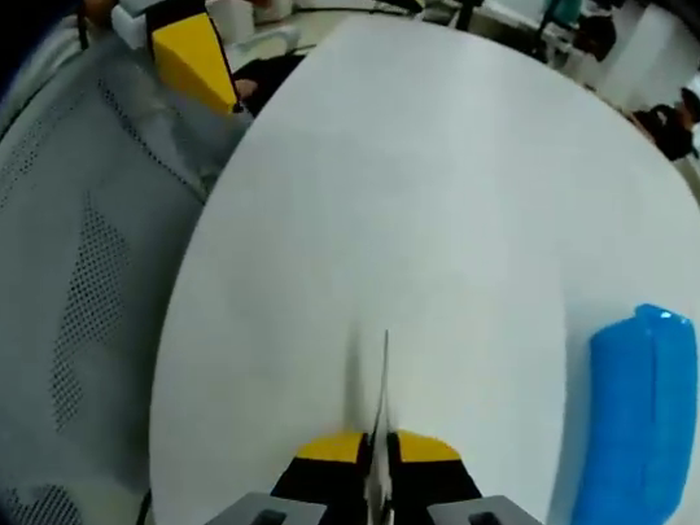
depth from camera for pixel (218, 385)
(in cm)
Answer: 12.7 cm
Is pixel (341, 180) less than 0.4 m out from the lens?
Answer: Yes
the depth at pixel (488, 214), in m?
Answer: 0.178 m
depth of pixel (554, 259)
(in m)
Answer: 0.165 m
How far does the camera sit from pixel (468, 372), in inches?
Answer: 5.2 in
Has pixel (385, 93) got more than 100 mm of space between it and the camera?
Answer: Yes
